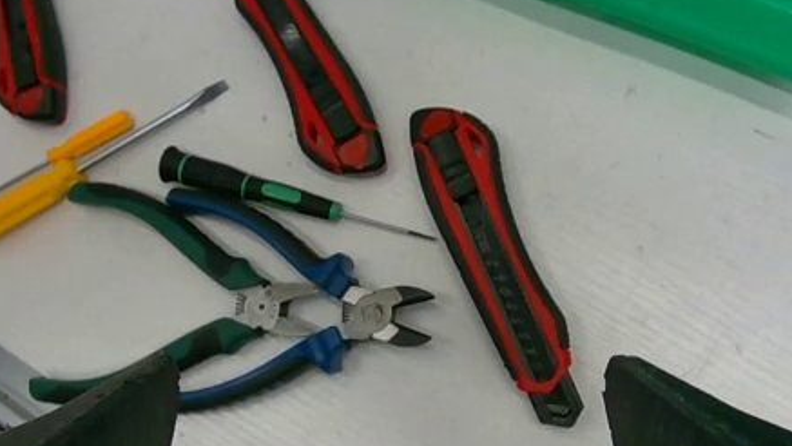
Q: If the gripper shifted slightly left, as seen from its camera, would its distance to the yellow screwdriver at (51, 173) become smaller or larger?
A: Smaller
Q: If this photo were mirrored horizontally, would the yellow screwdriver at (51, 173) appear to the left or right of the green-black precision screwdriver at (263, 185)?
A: Right
